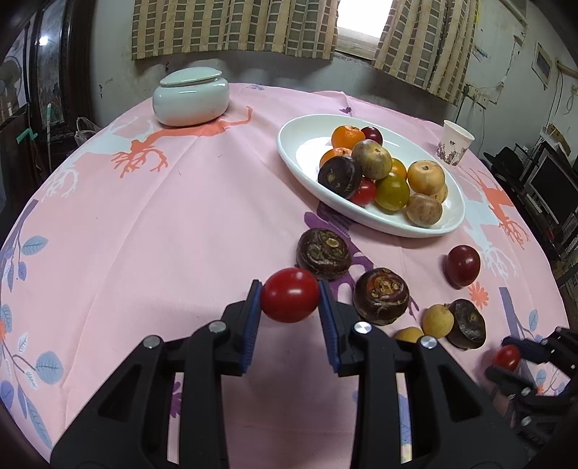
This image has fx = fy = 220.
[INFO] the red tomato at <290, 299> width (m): 0.030
